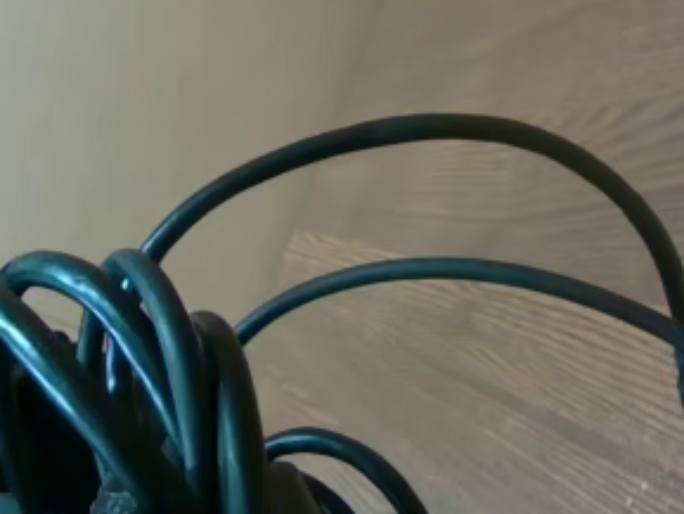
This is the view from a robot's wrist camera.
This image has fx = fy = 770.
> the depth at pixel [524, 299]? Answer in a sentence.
It's roughly 20.4 inches from the lens.
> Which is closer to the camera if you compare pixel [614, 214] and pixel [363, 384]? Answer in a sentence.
Pixel [614, 214] is closest.
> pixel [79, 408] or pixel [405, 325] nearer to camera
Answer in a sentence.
The closer one is pixel [79, 408].
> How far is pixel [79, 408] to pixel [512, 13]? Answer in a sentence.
They're about 26.2 inches apart.
